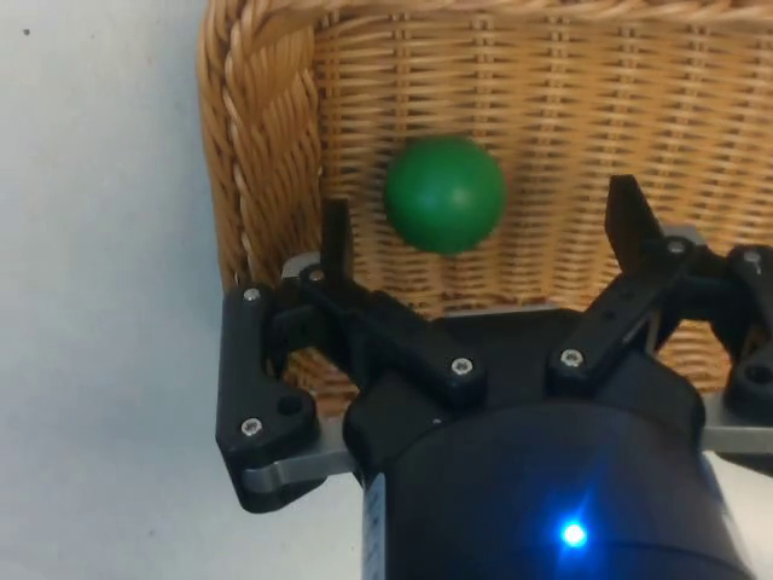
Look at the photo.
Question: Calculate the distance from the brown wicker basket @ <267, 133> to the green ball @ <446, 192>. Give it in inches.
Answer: Close to 2.5 inches.

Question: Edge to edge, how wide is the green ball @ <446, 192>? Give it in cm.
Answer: Approximately 4.5 centimetres.

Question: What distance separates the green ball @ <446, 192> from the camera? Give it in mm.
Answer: 259 millimetres or so.

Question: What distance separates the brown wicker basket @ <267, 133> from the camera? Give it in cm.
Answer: Close to 24.1 centimetres.

